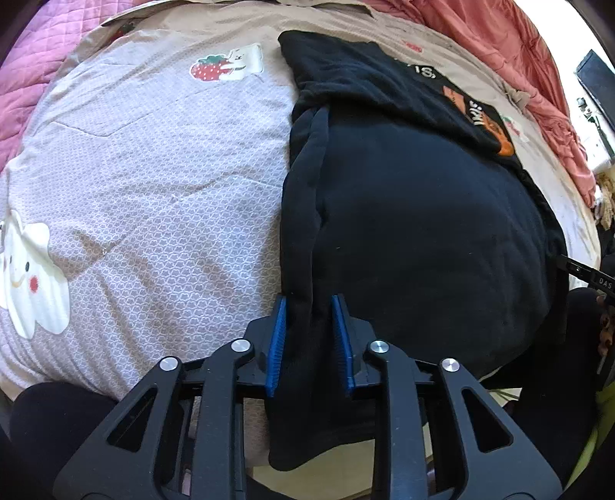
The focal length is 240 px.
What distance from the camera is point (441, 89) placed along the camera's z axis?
255 millimetres

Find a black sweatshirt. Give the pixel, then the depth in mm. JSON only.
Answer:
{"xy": [423, 215], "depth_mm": 144}

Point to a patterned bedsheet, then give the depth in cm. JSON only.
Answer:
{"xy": [173, 173], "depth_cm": 13.2}

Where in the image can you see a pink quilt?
[23,77]

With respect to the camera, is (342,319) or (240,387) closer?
(240,387)

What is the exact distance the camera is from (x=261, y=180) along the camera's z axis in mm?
144

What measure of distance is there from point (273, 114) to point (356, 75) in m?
0.095

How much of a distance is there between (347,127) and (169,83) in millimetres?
190

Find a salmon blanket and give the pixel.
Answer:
(518, 57)

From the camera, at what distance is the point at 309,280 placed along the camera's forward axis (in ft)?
0.376

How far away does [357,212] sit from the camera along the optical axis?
13.3 cm

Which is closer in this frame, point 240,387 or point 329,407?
point 240,387

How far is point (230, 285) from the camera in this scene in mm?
117

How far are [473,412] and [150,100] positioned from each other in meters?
0.300

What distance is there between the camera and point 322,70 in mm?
184

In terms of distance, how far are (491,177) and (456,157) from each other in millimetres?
63

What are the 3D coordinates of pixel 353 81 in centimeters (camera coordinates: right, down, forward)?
(4.2, -14.9, 17.6)

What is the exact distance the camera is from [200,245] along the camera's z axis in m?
0.120

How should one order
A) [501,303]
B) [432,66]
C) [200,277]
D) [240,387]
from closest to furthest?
1. [240,387]
2. [200,277]
3. [501,303]
4. [432,66]

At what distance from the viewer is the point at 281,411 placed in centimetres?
9.7

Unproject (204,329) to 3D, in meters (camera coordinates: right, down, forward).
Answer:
(-0.052, 0.043, 0.107)
